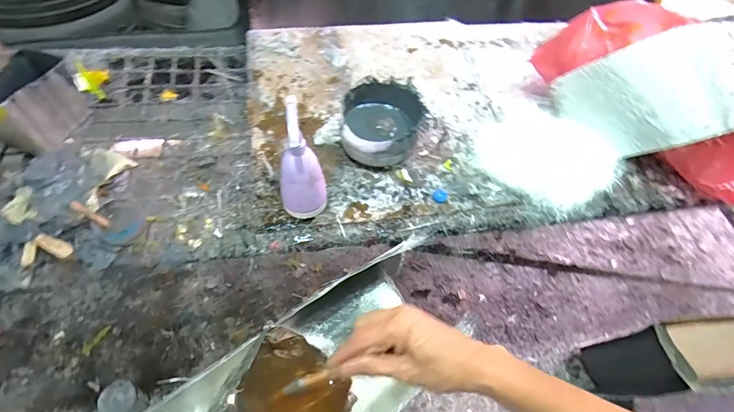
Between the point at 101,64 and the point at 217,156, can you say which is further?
the point at 101,64

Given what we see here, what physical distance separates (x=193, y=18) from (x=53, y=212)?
52.45 inches

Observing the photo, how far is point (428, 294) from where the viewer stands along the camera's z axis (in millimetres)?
1514

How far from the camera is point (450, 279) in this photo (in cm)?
152.7

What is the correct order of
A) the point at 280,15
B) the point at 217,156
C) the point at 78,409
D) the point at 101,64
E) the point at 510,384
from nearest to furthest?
the point at 510,384 → the point at 217,156 → the point at 101,64 → the point at 78,409 → the point at 280,15

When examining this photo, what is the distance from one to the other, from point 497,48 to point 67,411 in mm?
1602

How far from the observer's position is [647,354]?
1.135 m

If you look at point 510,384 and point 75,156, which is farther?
point 75,156

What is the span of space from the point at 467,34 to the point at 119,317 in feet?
4.563

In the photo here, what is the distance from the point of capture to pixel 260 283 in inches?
58.47

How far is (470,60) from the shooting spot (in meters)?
1.067

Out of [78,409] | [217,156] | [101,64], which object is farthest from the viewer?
[78,409]

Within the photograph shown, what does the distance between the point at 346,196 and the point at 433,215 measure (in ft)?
0.579

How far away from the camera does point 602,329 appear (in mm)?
1469

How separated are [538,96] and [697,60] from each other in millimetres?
298

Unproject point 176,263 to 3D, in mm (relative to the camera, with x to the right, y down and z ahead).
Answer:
(-344, 103, 758)

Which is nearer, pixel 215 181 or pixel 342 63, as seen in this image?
pixel 215 181

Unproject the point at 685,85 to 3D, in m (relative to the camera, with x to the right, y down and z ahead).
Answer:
(0.603, -0.229, 0.796)

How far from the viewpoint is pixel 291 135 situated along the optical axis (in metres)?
0.670

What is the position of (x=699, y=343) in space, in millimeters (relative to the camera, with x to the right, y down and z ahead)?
(836, 346, 1057)

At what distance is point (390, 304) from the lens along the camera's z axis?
56.0 cm

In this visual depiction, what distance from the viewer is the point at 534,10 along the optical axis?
5.288 ft

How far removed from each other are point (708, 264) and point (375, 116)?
1588 millimetres
